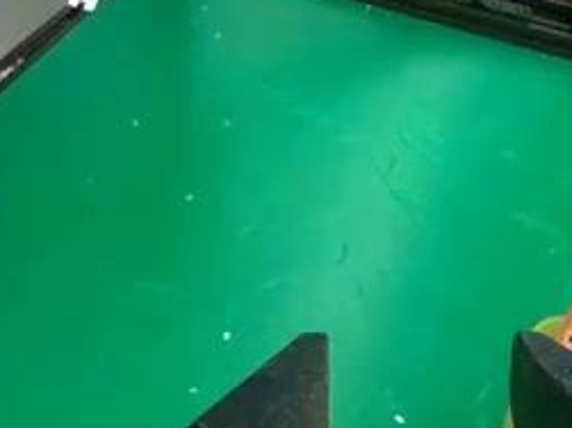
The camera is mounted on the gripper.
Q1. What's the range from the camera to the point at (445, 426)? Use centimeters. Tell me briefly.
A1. 31.3 cm, roughly.

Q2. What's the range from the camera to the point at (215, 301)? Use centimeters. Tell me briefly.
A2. 35.4 cm, roughly.

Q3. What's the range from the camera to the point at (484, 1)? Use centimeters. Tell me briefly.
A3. 56.3 cm, roughly.

